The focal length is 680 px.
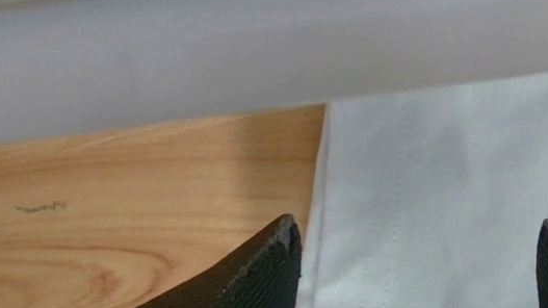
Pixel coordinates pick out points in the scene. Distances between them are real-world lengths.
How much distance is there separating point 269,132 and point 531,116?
0.232ft

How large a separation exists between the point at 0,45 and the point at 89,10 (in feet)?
0.034

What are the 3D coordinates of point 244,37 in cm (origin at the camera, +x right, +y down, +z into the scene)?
(-0.3, -1.3, 7.5)

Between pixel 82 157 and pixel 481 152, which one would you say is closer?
pixel 481 152

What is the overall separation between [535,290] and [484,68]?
13.2 cm

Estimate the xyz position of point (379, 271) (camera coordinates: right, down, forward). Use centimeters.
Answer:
(3.0, 3.3, 19.0)

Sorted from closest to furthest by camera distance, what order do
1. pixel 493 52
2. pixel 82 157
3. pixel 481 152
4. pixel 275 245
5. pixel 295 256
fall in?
pixel 493 52, pixel 275 245, pixel 295 256, pixel 481 152, pixel 82 157

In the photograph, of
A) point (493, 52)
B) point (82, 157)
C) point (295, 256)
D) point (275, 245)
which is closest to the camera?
point (493, 52)

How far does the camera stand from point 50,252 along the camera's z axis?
8.10 inches

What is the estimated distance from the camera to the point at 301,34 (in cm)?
7.4

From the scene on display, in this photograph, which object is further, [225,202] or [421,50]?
[225,202]

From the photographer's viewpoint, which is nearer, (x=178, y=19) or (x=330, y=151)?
(x=178, y=19)

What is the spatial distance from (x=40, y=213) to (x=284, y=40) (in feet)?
0.481

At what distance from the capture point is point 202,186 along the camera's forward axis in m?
0.193

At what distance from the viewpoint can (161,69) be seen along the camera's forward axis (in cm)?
7.8

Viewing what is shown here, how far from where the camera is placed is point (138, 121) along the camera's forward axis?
81 mm

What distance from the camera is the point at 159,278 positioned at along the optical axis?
7.95 inches

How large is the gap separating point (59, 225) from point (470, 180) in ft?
0.375

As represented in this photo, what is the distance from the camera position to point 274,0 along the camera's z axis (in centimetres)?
7.3

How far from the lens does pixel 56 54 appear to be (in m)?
0.079

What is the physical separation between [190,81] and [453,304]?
136 mm

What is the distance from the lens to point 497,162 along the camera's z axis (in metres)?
0.177

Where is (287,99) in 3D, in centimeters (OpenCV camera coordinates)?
(0.2, -0.6, 7.7)
